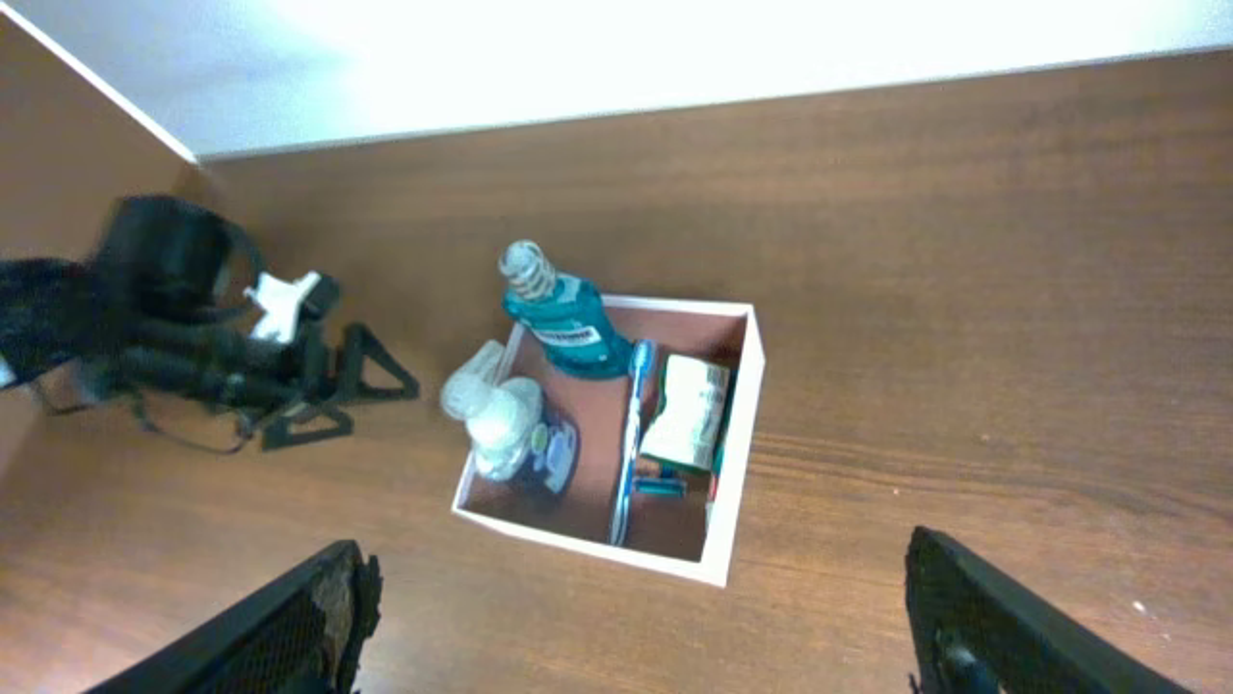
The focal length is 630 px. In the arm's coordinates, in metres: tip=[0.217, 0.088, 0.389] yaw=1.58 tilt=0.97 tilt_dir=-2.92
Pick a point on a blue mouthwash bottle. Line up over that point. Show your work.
Blue mouthwash bottle: pixel (550, 301)
Spot straight below the gripper: (782, 669)
Error right in the image ≈ -0.131 m
Error up in the image ≈ 0.240 m
Image right, in the arm's axes = (cos(yaw), sin(yaw)) = (cos(1.58), sin(1.58)) = (-0.009, 1.000)
Image up, in the arm's axes = (-sin(yaw), cos(yaw)) = (-1.000, -0.009)
Move = error right × image right + error up × image up = -0.131 × (-0.009, 1.000) + 0.240 × (-1.000, -0.009) = (-0.239, -0.133) m
Goal = tip + move = (0.217, 0.088) + (-0.239, -0.133) = (-0.022, -0.045) m
Length of the move = √((-0.239)² + (-0.133)²) = 0.274 m
Lined up before the move (within 0.02 m)? 0.274 ≥ 0.02, so no
